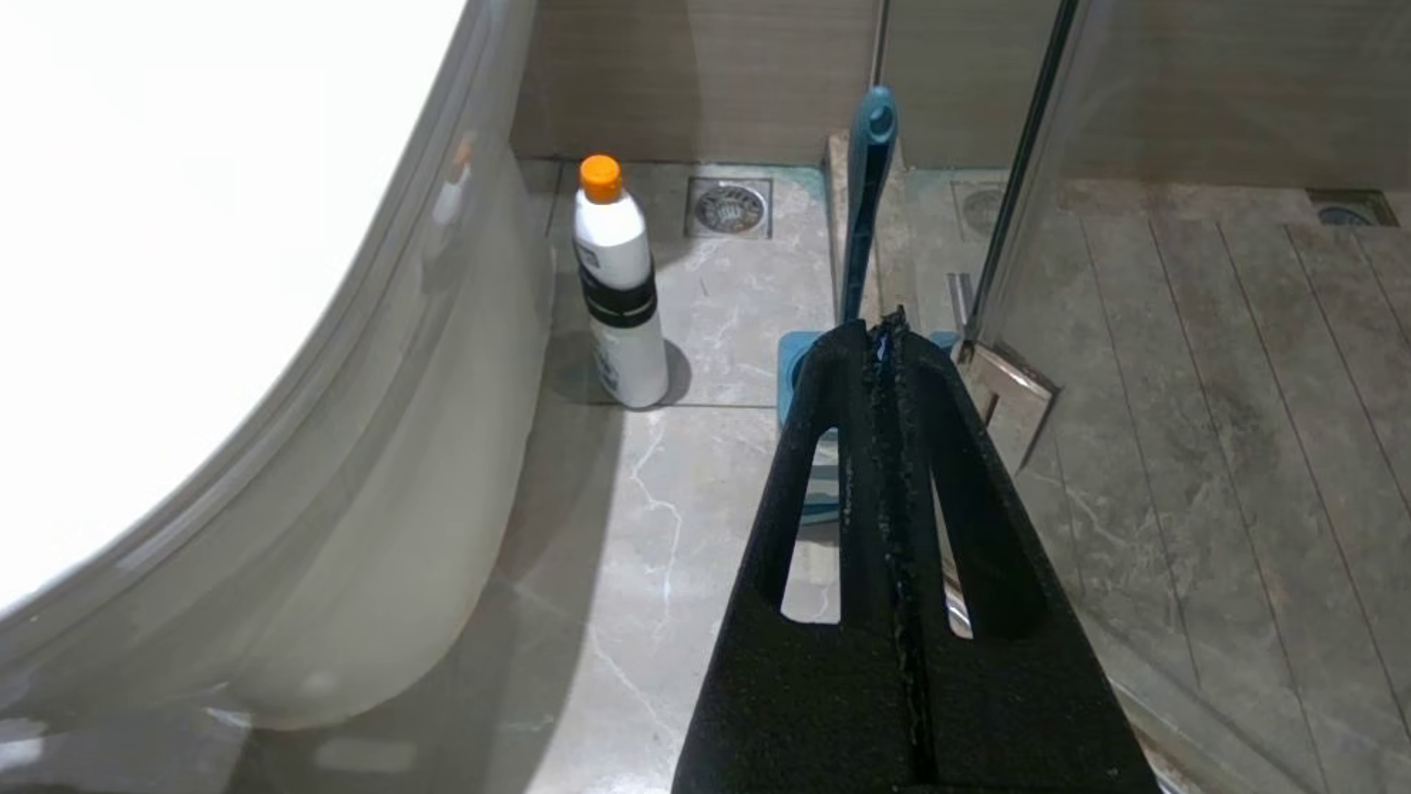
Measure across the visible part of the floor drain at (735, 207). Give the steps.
Actual size ≈ 9.2 cm
Edge pixels: (689, 207), (767, 207)
Apparent size = 767 − 689 = 78 px
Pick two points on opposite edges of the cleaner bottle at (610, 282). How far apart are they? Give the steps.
Actual size ≈ 6.2 cm
Edge pixels: (581, 287), (653, 275)
Apparent size = √((653 − 581)² + (287 − 275)²) = 73 px
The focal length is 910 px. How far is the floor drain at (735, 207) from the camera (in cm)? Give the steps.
Depth = focal length × actual size / apparent size = 910 × 9.2 / 78 = 107.3 cm
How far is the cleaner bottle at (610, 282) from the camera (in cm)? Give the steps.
Depth = focal length × actual size / apparent size = 910 × 6.2 / 73 = 77.3 cm
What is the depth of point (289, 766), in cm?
69.5
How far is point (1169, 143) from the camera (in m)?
0.380
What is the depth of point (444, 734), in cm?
71.1
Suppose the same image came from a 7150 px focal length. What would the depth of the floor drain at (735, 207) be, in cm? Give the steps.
Depth = focal length × actual size / apparent size = 7150 × 9.2 / 78 = 843.3 cm
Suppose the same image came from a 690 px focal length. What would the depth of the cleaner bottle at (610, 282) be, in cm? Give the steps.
Depth = focal length × actual size / apparent size = 690 × 6.2 / 73 = 58.6 cm
